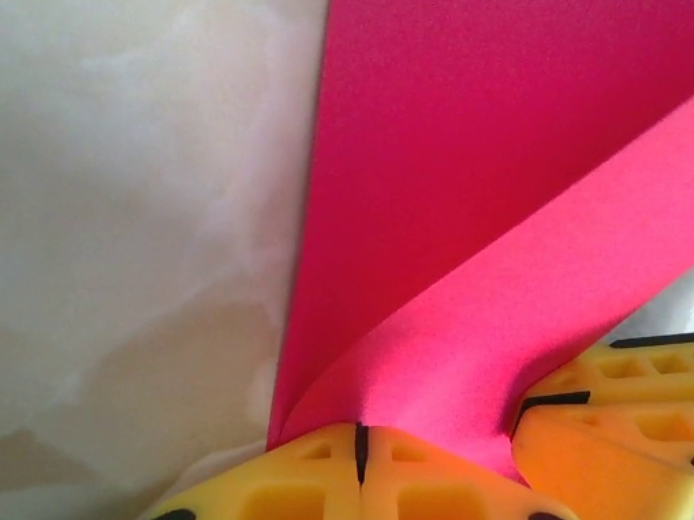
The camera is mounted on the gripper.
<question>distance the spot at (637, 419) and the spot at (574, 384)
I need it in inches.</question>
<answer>Best guess: 0.7 inches.</answer>
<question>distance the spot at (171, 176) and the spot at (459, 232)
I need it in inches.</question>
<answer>Best guess: 2.0 inches.</answer>
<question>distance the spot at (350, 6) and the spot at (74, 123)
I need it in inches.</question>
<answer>Best guess: 1.4 inches.</answer>
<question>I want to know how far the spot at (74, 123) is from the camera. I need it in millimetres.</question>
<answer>About 53 millimetres from the camera.</answer>
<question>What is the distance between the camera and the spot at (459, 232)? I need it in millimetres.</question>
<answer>Roughly 92 millimetres from the viewpoint.</answer>
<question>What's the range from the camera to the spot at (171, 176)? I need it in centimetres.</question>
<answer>I'd say 6.0 centimetres.</answer>
